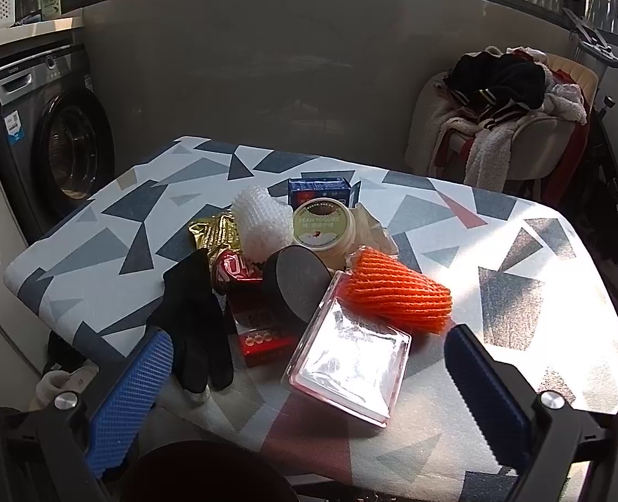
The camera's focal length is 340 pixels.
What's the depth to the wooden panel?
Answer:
I can't find the wooden panel in this picture.
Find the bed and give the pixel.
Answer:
I can't answer that: there isn't a bed in the photo.
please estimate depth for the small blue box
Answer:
Along the camera's viewing axis, the small blue box is 17.8 inches out.
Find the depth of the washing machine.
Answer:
From where the picture was taken, the washing machine is about 33.8 inches away.
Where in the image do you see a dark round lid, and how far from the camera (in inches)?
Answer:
(301, 282), 13.7 inches
